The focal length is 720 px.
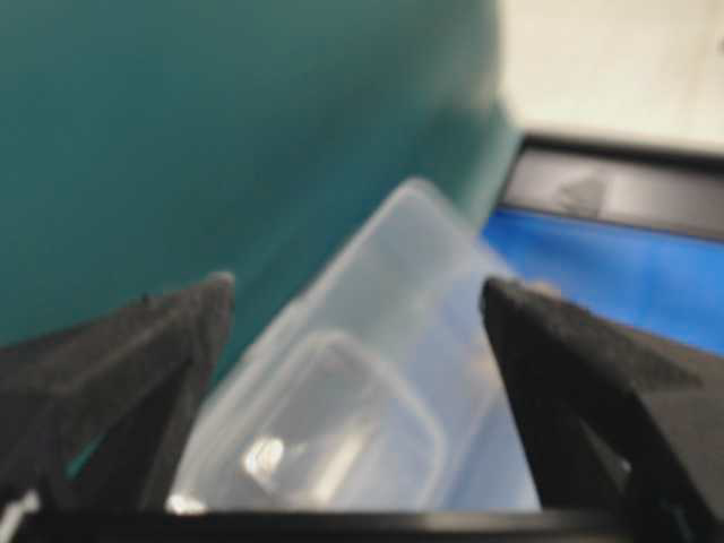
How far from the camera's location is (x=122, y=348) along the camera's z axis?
0.111 meters

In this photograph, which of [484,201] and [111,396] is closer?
[111,396]

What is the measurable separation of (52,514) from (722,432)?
83mm

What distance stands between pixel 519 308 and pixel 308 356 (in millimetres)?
339

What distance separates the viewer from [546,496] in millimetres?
126

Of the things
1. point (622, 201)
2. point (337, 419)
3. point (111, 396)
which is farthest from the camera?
point (622, 201)

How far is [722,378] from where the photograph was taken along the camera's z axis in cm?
9.7

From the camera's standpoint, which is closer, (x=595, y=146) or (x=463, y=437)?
(x=463, y=437)

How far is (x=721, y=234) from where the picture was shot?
2.298 ft

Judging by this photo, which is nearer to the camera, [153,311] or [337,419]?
[153,311]

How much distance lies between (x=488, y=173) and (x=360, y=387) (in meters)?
0.375

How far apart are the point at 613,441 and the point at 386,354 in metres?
0.410

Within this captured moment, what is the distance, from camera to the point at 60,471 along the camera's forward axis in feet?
0.298

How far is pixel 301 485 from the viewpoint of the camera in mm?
436

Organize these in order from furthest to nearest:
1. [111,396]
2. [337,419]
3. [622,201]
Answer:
[622,201]
[337,419]
[111,396]

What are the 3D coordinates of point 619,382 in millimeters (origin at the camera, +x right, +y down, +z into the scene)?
(36, 15, 96)

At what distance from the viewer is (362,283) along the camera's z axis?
483 mm

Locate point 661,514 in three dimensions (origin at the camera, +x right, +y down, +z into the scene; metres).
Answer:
(0.037, 0.029, 0.085)

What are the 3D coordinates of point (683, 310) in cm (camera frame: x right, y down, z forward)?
(29.1, 3.8, 62.4)

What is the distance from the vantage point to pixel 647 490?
0.088m

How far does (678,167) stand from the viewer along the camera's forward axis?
80.2 cm

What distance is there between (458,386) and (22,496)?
1.518ft

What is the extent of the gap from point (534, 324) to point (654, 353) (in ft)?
0.080
